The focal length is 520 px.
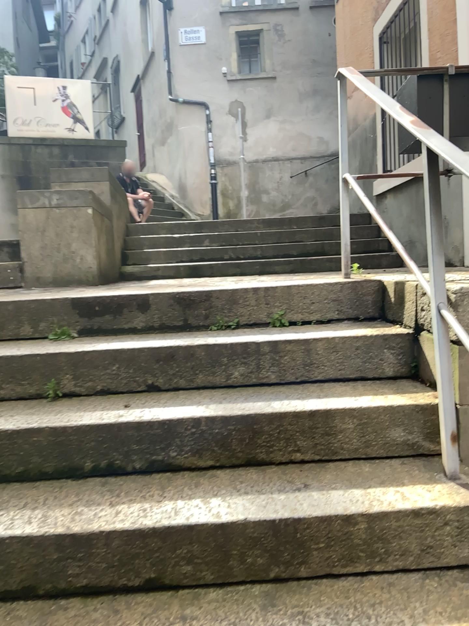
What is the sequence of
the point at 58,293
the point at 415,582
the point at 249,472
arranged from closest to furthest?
the point at 415,582, the point at 249,472, the point at 58,293

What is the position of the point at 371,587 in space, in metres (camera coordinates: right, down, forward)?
(0.33, 0.67, 1.25)

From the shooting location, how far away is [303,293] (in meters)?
2.19

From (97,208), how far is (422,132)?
2.77 metres

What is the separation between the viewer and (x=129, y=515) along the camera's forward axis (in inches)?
51.7

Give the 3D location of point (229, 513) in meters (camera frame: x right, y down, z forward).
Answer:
(-0.01, 0.52, 1.30)

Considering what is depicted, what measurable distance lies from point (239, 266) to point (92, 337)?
2.87 m

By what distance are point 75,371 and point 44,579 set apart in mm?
741

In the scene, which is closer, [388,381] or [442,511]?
[442,511]

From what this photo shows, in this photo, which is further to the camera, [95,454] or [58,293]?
[58,293]

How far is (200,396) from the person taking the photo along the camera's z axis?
177 cm

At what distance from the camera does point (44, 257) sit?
12.0 ft

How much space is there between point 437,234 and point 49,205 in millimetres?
2924

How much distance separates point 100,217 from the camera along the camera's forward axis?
3699mm

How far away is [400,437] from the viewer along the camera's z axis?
1.60m

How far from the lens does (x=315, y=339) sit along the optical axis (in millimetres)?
1894

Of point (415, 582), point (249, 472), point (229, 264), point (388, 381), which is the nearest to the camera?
point (415, 582)

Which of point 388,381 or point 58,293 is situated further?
point 58,293

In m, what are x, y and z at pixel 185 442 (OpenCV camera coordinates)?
(-0.14, 0.41, 1.57)

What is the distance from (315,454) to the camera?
1585 mm

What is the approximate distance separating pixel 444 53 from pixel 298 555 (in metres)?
3.91

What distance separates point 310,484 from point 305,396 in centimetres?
34

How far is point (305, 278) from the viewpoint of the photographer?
227 centimetres
